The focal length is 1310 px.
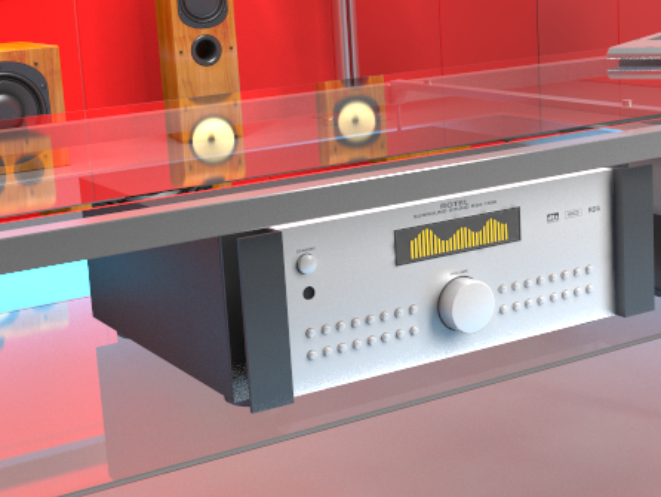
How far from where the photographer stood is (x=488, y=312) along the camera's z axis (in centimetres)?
114

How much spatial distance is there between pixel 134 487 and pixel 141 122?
39.6 inches

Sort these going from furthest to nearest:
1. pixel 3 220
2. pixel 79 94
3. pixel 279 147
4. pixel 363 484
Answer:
pixel 79 94 → pixel 363 484 → pixel 279 147 → pixel 3 220

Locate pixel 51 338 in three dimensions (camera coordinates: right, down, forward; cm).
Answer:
(-28, 9, 135)

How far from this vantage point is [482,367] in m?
1.17

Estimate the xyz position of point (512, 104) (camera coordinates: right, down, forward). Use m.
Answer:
(0.18, -0.14, 1.30)

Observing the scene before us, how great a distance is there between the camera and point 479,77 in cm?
156

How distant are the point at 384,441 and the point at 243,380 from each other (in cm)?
126

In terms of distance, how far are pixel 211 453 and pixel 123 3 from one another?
3746 mm

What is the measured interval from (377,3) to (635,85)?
3.77 metres

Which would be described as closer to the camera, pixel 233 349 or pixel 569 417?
pixel 233 349

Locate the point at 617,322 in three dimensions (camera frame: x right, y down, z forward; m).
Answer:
(0.28, 0.07, 1.28)

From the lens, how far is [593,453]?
2.20 metres

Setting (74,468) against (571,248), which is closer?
(74,468)

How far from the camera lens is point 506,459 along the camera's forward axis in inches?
86.5

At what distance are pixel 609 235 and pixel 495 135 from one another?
7.5 inches

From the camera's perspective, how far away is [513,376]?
3.77 feet

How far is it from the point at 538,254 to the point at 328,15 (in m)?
3.90

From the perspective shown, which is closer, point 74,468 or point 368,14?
point 74,468

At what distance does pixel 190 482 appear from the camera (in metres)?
2.19

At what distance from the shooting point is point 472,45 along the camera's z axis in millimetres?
5335

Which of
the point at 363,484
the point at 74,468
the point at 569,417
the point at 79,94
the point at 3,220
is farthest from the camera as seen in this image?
the point at 79,94

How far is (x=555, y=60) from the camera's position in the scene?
5.64 ft
